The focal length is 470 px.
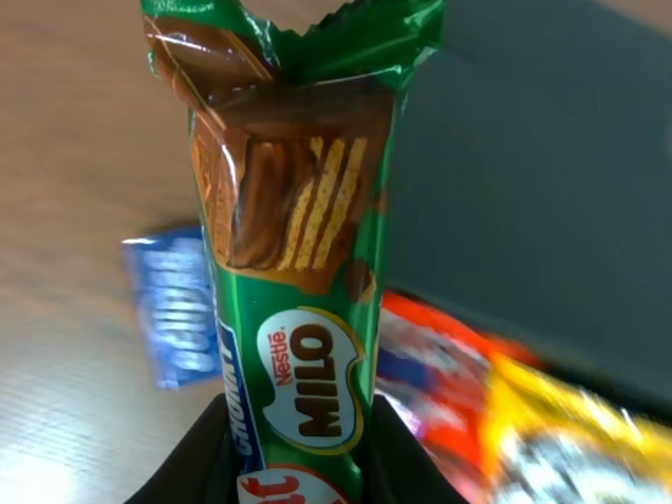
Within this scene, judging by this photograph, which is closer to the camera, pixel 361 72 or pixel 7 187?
pixel 361 72

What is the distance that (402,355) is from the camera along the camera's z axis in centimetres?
21.6

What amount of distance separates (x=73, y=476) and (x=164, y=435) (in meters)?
0.05

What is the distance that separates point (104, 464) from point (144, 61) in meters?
0.22

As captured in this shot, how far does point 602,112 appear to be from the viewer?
0.32 m

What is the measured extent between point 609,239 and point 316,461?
0.30 metres

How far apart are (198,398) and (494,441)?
15.2 centimetres

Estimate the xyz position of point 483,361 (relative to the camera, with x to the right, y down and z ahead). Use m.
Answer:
(0.073, 0.055, 0.240)

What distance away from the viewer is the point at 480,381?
9.26 inches

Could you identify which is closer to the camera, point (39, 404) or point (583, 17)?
point (39, 404)

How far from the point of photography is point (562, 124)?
0.30 metres

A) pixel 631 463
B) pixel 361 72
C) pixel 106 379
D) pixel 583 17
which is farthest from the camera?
pixel 583 17

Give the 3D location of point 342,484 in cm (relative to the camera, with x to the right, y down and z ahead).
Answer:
(0.1, 3.6, 7.2)

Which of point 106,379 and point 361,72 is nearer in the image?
point 361,72

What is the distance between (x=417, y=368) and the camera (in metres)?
0.22

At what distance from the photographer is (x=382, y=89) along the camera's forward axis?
0.06 metres

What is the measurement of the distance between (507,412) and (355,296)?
0.658ft

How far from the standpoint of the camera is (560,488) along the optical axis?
0.22m

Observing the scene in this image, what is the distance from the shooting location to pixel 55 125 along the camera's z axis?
242 millimetres

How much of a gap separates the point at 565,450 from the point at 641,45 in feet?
0.92

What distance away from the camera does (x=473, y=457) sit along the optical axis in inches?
8.77

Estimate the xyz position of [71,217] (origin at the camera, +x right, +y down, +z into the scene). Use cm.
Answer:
(-14.4, -1.9, 24.1)

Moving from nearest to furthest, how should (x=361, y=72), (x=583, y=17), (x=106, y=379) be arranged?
(x=361, y=72)
(x=106, y=379)
(x=583, y=17)
